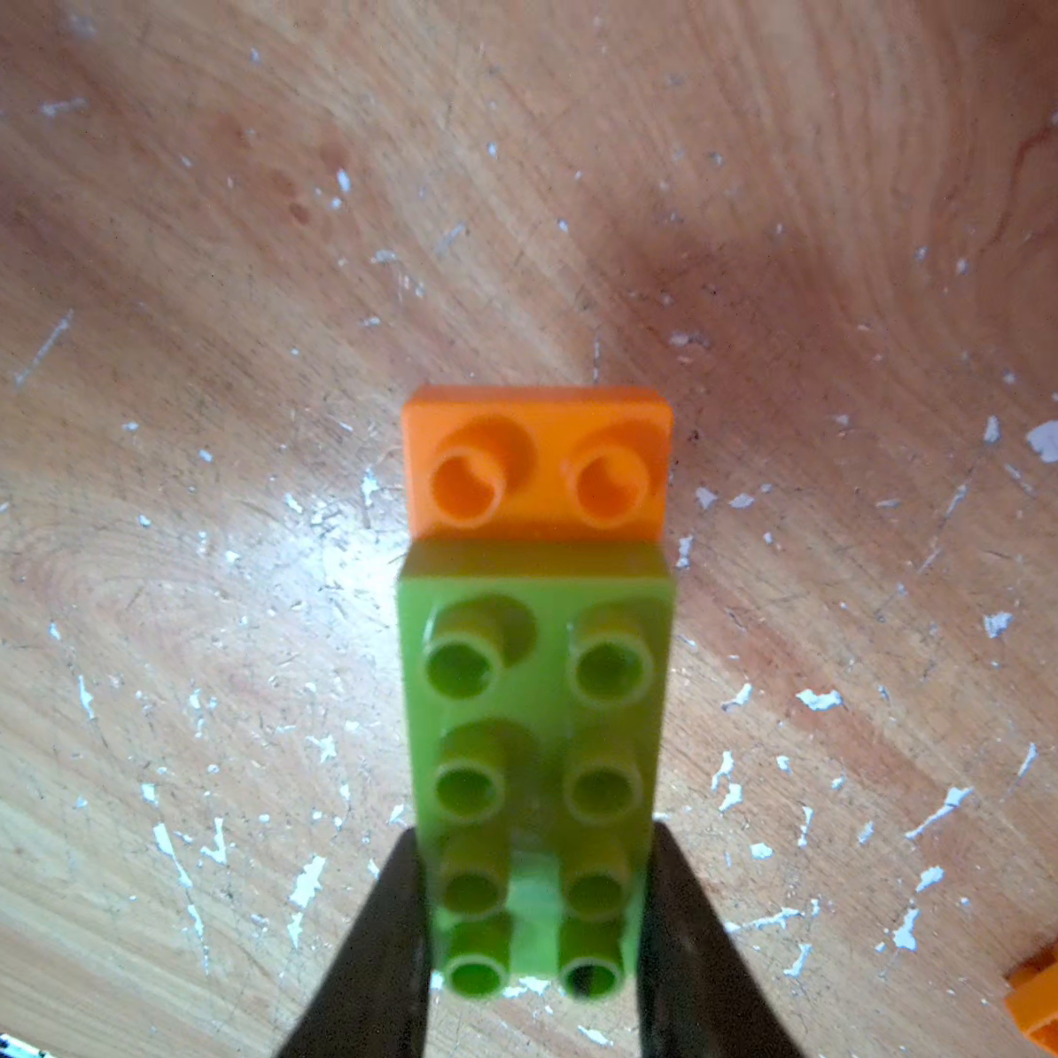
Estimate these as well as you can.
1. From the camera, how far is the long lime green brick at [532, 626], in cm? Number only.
7.1
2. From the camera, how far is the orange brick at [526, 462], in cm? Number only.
7.2
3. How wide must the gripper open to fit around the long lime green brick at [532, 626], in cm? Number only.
3.2
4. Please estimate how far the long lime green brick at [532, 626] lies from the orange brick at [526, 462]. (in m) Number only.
0.018
